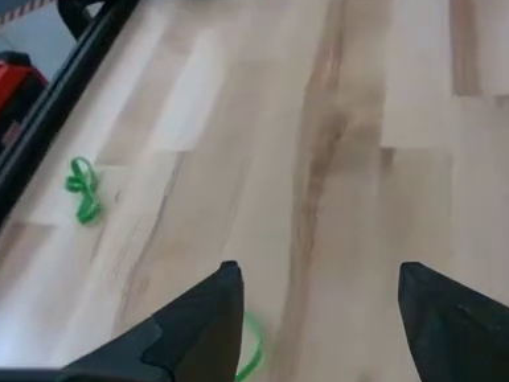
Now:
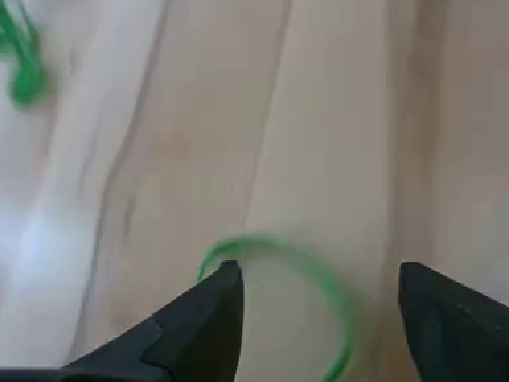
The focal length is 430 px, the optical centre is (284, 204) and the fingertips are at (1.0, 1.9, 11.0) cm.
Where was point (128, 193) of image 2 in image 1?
[145, 276]
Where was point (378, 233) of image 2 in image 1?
[282, 301]
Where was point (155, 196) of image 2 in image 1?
[161, 278]
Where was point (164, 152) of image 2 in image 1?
[169, 253]
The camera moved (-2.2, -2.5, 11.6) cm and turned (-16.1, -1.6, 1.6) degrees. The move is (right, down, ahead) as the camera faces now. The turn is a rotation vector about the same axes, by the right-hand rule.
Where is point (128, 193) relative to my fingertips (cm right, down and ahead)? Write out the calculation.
In image 1: (145, 276)
Lens distortion: small
With the camera's turn undone = (145, 276) rotated by (16.1, 1.6, -1.6) degrees = (160, 158)
Parallax in y = 158 - 193 = -35 px
Pixels from centre = 158 - 204 = -46 px
Depth = (focal length · move down - pixels from centre · move ahead) / parallax = (430 · (-2.5) - (-46) · 11.6) / (-35) = (-1075 - (-533.6)) / (-35) = -541.4 / (-35) = 15.5 cm
Right of the camera = (x - centre x) · depth / focal length = (128 - 284) · 15.5 / 430 = -5.6 cm
Down from the camera = (y - centre y) · depth / focal length = (193 - 204) · 15.5 / 430 = -0.4 cm
From the fingertips = (right, down, depth) - fingertips = (-5.6, -0.4, 15.5) - (1.0, 1.9, 11.0) = (-6.6, -2.3, 4.5) cm
Is that point where the fingertips would close? no
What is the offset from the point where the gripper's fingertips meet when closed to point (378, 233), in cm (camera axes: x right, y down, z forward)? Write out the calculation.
In image 1: (282, 301)
Lens distortion: small
With the camera's turn undone = (282, 301) rotated by (16.1, 1.6, -1.6) degrees = (295, 178)
Parallax in x = 295 - 378 = -83 px
Pixels from centre = 295 - 284 = 11 px
Depth = (focal length · move right - pixels from centre · move ahead) / parallax = (430 · (-2.2) - 11 · 11.6) / (-83) = (-946 - 127.6) / (-83) = -1073.6 / (-83) = 12.9 cm
Right of the camera = (x - centre x) · depth / focal length = (378 - 284) · 12.9 / 430 = 2.8 cm
Down from the camera = (y - centre y) · depth / focal length = (233 - 204) · 12.9 / 430 = 0.9 cm
From the fingertips = (right, down, depth) - fingertips = (2.8, 0.9, 12.9) - (1.0, 1.9, 11.0) = (1.8, -1.0, 1.9) cm
Is that point where the fingertips would close? no
